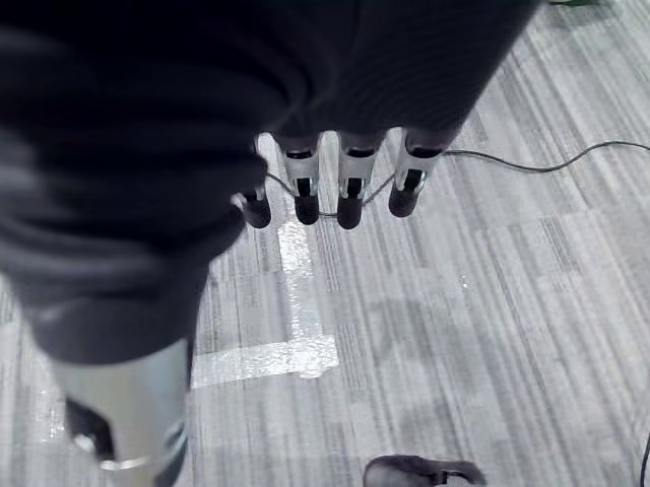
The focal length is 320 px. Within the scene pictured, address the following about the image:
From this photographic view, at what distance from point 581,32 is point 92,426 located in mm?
1268

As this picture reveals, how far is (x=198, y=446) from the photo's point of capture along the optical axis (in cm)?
56.9

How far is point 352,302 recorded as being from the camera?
608 mm

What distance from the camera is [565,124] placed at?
29.41 inches

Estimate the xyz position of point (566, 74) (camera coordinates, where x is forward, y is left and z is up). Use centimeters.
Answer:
(79.6, -64.1, 46.5)

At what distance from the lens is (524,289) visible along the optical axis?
0.610 metres

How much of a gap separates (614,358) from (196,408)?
0.755m

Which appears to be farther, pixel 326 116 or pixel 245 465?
pixel 245 465

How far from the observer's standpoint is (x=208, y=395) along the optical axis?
589mm

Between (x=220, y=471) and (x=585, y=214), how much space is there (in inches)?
34.07

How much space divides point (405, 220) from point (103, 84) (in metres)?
0.657

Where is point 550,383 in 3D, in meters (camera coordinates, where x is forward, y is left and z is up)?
(0.564, -0.423, -0.217)

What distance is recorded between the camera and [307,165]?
14.6cm

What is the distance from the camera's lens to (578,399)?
55.0 cm

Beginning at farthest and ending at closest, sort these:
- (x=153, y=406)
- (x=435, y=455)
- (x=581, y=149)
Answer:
(x=581, y=149) → (x=435, y=455) → (x=153, y=406)

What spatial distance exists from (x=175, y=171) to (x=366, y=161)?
112 millimetres

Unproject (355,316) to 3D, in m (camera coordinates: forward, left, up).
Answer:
(0.601, -0.086, -0.106)

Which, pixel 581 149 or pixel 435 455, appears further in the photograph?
pixel 581 149

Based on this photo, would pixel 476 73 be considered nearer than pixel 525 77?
Yes

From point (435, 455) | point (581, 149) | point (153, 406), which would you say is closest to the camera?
point (153, 406)

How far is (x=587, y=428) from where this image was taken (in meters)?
0.534

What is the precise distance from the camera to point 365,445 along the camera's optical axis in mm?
541

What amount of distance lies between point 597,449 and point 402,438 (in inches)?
12.59
